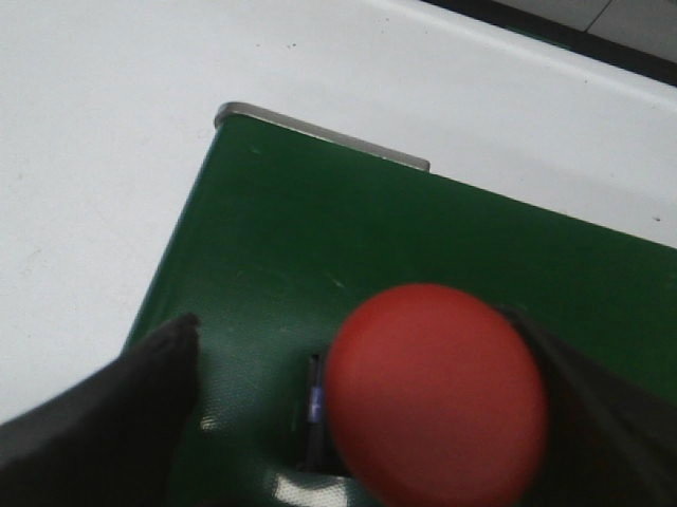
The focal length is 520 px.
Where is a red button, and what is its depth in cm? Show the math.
Position in the image: (438, 411)
Edge pixels: (326, 395), (545, 395)
Apparent size = 545 - 326 = 219 px
Actual size ~ 4.0 cm
Distance from the camera = focal length * actual size / apparent size = 520 * 4.0 / 219 = 9.5 cm
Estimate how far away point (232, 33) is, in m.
0.287
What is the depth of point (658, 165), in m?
0.302
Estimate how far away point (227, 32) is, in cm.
28.7
